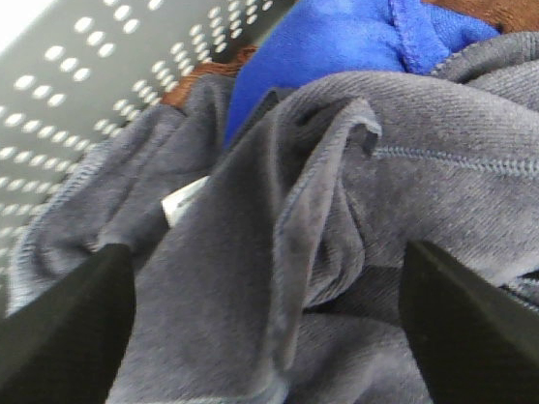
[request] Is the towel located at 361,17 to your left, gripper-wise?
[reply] No
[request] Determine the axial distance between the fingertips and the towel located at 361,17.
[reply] It's 10 cm.
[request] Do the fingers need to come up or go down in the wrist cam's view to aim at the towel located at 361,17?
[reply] Nudge it up.
